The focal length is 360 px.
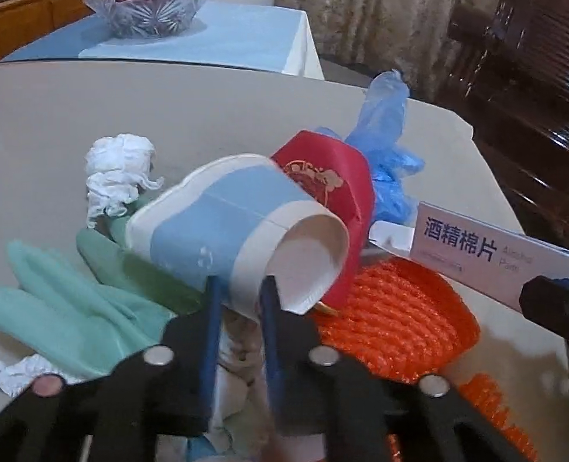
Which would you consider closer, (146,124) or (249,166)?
(249,166)

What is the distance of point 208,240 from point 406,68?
2.103 metres

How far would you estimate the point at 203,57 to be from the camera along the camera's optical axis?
0.487m

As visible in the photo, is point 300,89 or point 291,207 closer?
point 291,207

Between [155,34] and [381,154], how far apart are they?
51.2 centimetres

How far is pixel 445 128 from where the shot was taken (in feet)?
1.348

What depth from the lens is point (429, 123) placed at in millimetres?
409

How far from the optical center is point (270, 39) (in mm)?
597

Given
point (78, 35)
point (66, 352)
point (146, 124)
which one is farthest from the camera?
point (78, 35)

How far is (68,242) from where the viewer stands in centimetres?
21.0

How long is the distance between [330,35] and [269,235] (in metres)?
2.320

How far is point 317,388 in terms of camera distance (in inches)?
2.95

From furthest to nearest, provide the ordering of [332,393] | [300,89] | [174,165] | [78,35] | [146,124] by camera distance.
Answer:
[78,35]
[300,89]
[146,124]
[174,165]
[332,393]

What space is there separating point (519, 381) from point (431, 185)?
0.191 metres

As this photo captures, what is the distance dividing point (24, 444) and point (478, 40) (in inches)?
50.13

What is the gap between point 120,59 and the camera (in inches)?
18.44

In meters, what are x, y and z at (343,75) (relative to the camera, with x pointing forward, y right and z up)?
(1.931, 0.362, 0.890)

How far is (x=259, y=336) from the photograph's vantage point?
14.1cm

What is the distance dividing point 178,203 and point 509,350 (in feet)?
0.710

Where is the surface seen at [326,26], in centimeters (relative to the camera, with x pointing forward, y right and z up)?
(202.7, 30.3, 128.9)

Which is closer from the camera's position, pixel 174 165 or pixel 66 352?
pixel 66 352

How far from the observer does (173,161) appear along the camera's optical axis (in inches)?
11.39

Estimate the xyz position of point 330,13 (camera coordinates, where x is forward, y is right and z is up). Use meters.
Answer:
(1.955, 0.324, 1.346)
